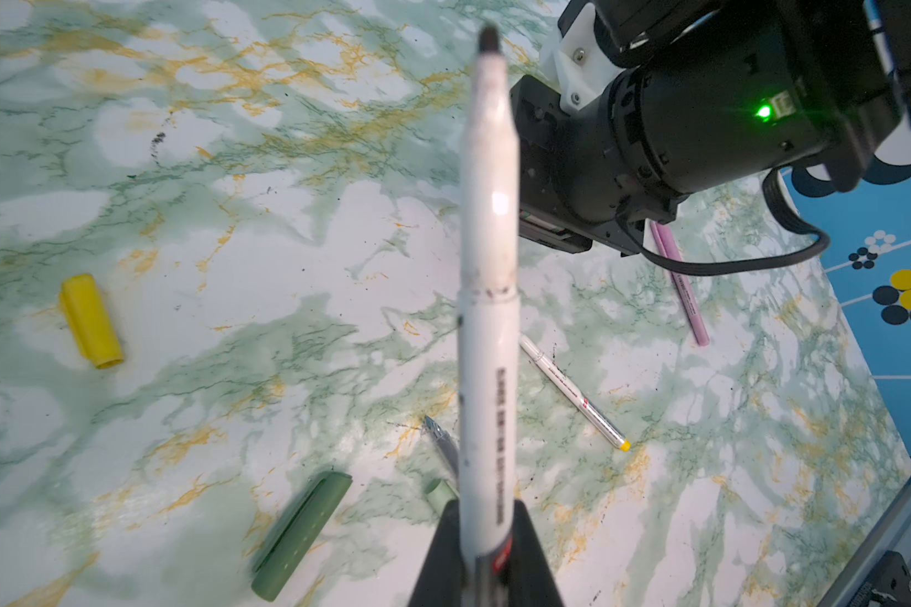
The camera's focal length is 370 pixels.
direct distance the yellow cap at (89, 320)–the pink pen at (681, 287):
44cm
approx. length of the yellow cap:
4cm
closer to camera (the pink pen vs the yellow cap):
The yellow cap
